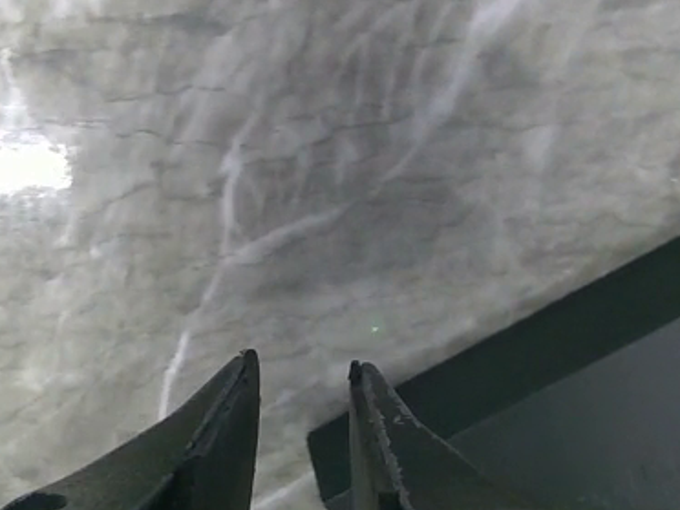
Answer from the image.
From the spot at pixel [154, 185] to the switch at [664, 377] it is 13 centimetres.
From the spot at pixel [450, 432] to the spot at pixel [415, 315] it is 3 centimetres.
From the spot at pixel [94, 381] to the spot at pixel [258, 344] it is 4 centimetres.
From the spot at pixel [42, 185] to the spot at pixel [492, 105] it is 10 centimetres.
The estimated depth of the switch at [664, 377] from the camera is 18 centimetres.
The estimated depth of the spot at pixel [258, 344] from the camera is 18 centimetres.
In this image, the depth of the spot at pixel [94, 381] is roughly 17 centimetres.
